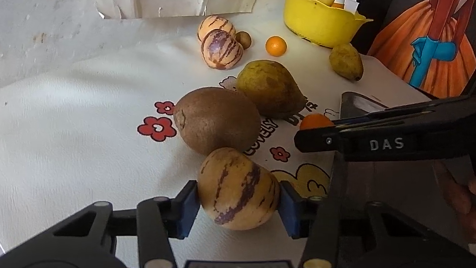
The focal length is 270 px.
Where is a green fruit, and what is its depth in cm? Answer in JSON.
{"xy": [271, 87], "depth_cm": 23.9}
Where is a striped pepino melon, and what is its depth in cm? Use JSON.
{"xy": [238, 192], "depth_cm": 12.6}
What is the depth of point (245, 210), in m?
0.126
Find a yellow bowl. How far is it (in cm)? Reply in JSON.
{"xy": [313, 21], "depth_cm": 49.8}
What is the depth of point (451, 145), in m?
0.101
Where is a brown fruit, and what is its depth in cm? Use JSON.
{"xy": [214, 118], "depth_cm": 17.3}
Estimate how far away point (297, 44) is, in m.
0.505
